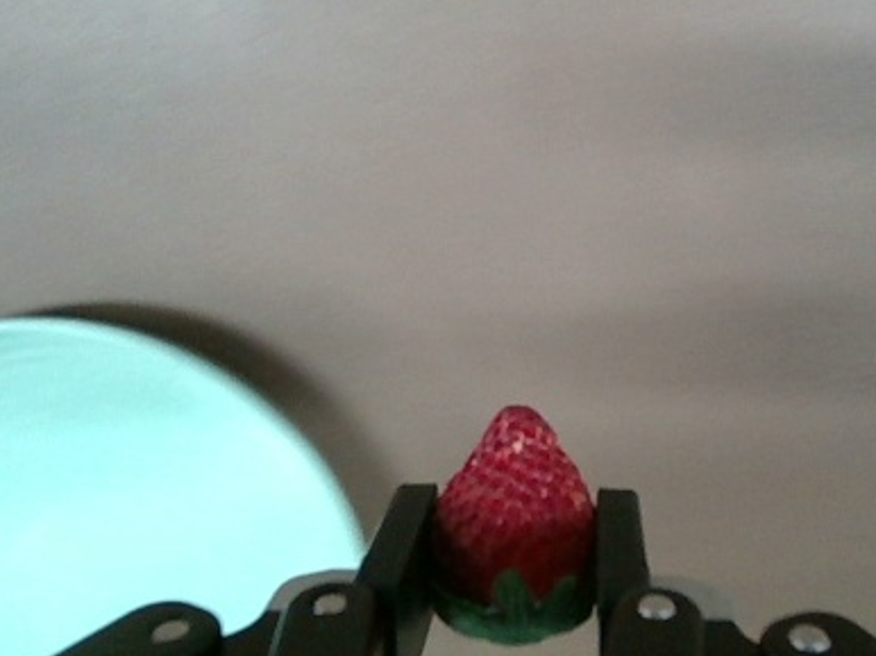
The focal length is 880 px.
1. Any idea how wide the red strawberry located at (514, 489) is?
0.027 m
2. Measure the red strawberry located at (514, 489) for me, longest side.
0.039 m
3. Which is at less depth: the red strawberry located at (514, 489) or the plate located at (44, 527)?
The red strawberry
